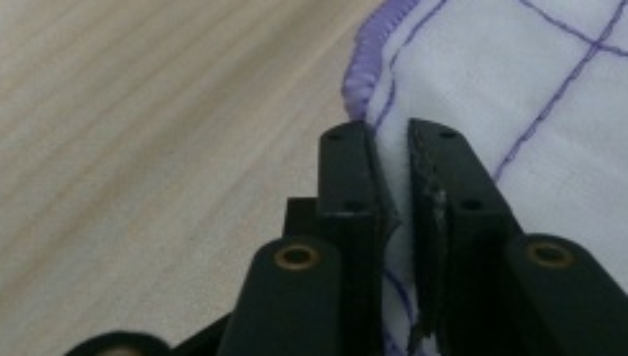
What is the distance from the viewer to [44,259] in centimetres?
11.0

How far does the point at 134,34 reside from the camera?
0.13 metres

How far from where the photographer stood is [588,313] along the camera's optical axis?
0.06 meters

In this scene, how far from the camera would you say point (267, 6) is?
0.13 m

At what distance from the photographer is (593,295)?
0.06 meters

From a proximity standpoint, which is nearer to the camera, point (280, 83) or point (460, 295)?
point (460, 295)

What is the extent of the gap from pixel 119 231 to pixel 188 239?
14 mm

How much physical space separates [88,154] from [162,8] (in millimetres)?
40

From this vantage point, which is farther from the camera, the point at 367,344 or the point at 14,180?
the point at 14,180

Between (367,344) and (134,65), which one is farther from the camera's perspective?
(134,65)

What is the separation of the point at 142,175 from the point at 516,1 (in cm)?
8.7

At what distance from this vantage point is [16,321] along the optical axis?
10.5 cm

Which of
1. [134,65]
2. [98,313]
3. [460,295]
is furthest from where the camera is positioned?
[134,65]

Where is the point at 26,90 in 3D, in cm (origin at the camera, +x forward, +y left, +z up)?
(12.4, 6.3, 1.9)

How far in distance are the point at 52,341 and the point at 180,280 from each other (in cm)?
2.4

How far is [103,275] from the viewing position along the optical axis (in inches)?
4.26

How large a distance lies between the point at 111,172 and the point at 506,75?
8.1 centimetres

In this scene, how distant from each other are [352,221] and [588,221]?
44 mm

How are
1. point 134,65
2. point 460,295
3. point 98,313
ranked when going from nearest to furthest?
point 460,295 < point 98,313 < point 134,65

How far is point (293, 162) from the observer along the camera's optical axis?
116 mm

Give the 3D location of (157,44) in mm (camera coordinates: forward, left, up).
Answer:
(128, 36, 31)

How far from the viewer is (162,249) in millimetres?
110

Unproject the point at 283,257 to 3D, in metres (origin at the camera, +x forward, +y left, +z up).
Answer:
(0.070, 0.004, -0.010)
